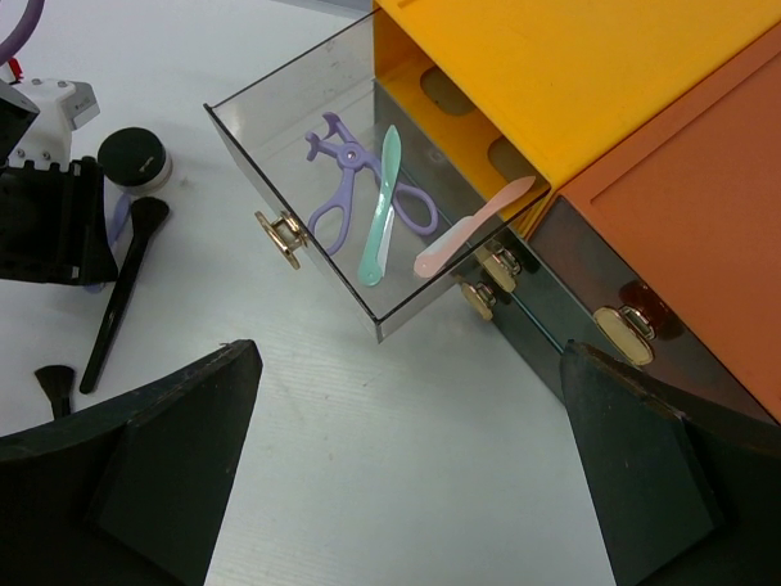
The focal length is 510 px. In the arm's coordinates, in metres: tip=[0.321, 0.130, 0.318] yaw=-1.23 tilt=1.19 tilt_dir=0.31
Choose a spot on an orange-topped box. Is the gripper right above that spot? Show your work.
Orange-topped box: at (523, 71)
Spot straight below the gripper: (388, 423)
Offset right in the picture ≈ 0.073 m
Offset up in the picture ≈ 0.183 m
Picture right, in the arm's axes = (cos(yaw), sin(yaw)) = (cos(-1.23), sin(-1.23)) = (0.334, -0.942)
Picture up, in the arm's axes = (-sin(yaw), cos(yaw)) = (0.942, 0.334)
Move = offset right · picture right + offset up · picture up = 0.073 · (0.334, -0.942) + 0.183 · (0.942, 0.334) = (0.197, -0.008) m
Goal = tip + move = (0.321, 0.130) + (0.197, -0.008) = (0.518, 0.122) m
Length of the move = √(0.197² + (-0.008)²) = 0.197 m
Lined up (within 0.02 m)? 0.197 ≥ 0.02, so no
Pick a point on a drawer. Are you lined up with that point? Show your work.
Drawer: at (263, 122)
Spot straight below the gripper: (388, 423)
Offset right in the picture ≈ -0.084 m
Offset up in the picture ≈ 0.172 m
Picture right, in the arm's axes = (cos(yaw), sin(yaw)) = (cos(-1.23), sin(-1.23)) = (0.334, -0.942)
Picture up, in the arm's axes = (-sin(yaw), cos(yaw)) = (0.942, 0.334)
Move = offset right · picture right + offset up · picture up = -0.084 · (0.334, -0.942) + 0.172 · (0.942, 0.334) = (0.134, 0.137) m
Goal = tip + move = (0.321, 0.130) + (0.134, 0.137) = (0.455, 0.267) m
Length of the move = √(0.134² + 0.137²) = 0.192 m
Lined up (within 0.02 m)? 0.192 ≥ 0.02, so no
